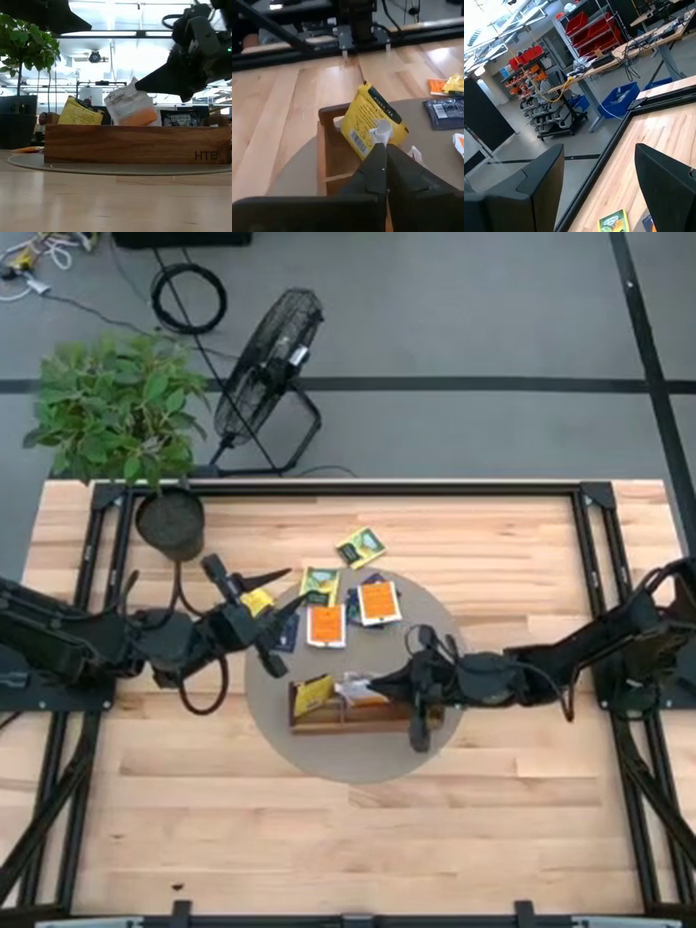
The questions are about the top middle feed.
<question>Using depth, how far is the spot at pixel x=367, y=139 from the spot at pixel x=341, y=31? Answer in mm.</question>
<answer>around 468 millimetres</answer>
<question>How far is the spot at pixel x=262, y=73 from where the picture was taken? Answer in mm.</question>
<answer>around 505 millimetres</answer>
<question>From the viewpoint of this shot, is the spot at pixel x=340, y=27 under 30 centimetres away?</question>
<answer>nope</answer>
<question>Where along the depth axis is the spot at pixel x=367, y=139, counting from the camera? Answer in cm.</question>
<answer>around 20.6 centimetres</answer>
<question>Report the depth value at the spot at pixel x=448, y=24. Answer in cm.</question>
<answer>around 55.9 centimetres</answer>
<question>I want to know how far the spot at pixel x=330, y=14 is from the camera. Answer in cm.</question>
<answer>around 82.4 centimetres</answer>
